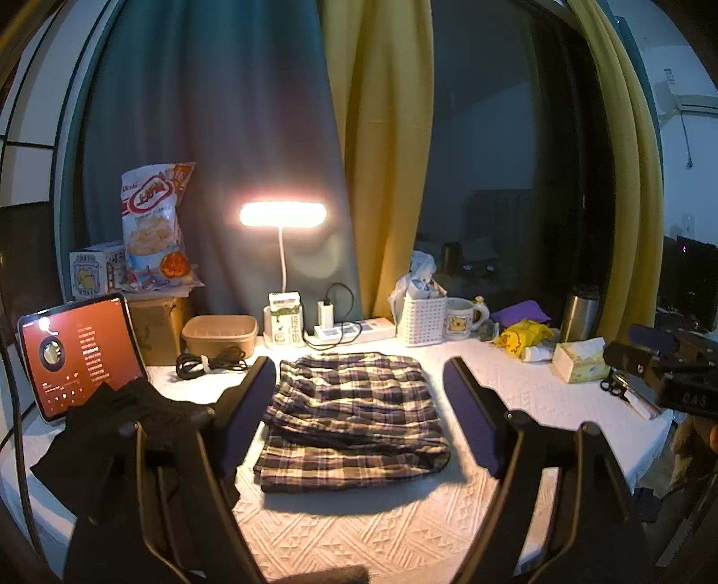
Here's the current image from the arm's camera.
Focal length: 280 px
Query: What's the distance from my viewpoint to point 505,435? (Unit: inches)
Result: Estimated at 2.6 inches.
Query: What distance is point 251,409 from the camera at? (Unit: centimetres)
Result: It's 8.5 centimetres away.
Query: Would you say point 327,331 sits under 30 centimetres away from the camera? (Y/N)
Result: N
